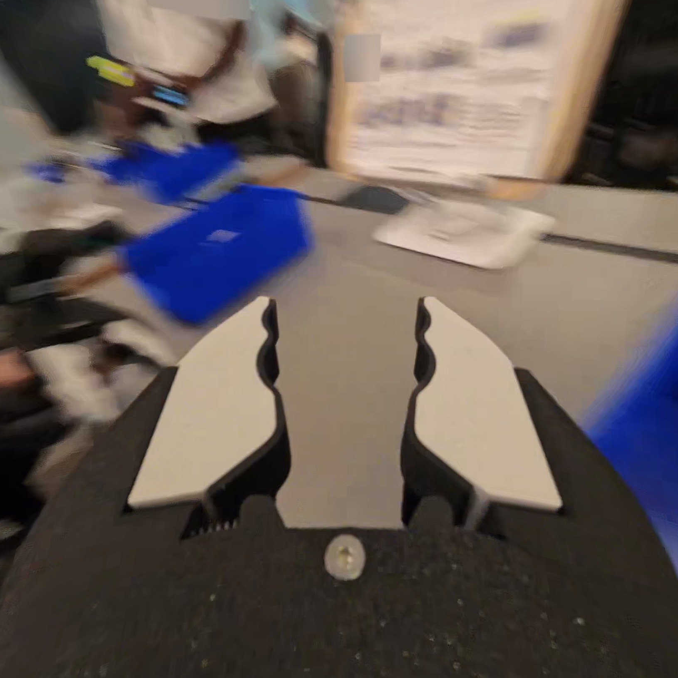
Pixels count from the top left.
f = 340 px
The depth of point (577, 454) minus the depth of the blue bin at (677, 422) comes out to -18 centimetres.
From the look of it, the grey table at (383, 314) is 44 centimetres from the camera.
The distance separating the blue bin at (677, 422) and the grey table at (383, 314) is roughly 29 centimetres.
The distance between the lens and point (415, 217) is 61 centimetres.
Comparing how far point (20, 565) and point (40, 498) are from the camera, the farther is point (40, 498).
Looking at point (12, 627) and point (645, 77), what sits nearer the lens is point (12, 627).
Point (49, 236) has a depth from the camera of 30 centimetres.
